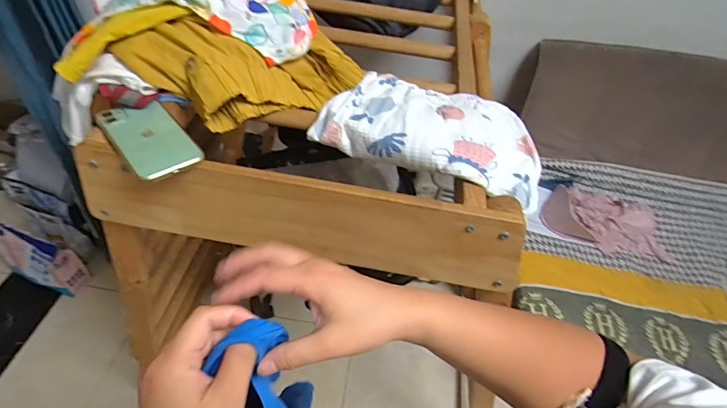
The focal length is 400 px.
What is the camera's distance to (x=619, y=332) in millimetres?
1217

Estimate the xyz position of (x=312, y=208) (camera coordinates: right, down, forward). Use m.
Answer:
(-0.064, 0.005, 0.491)

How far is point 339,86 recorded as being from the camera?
63.8 cm

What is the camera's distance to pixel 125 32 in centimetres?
51.7

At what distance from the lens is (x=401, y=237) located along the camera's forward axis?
0.490 meters

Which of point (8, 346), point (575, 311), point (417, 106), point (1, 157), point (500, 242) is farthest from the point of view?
point (1, 157)

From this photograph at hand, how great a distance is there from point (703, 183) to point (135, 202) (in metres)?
2.102

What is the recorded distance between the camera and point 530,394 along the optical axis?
1.002 feet

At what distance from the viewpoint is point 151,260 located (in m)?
0.958

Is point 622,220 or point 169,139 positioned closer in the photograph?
point 169,139

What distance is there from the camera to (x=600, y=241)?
1506mm

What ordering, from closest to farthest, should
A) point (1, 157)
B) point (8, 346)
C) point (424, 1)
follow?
1. point (424, 1)
2. point (8, 346)
3. point (1, 157)

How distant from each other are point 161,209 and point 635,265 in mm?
1621

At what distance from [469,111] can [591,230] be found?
120.1 centimetres

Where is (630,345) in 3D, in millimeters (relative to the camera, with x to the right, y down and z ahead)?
(806, 427, 1196)

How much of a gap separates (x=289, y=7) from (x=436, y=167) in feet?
1.072

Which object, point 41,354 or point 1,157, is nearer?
point 41,354

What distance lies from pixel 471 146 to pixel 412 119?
0.085 m

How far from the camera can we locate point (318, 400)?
1.310 metres

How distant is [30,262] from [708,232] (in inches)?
104.43

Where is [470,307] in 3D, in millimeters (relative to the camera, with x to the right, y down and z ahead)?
(83, 81, 309)

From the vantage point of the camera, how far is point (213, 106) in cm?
50.1

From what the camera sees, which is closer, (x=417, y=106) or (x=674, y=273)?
(x=417, y=106)
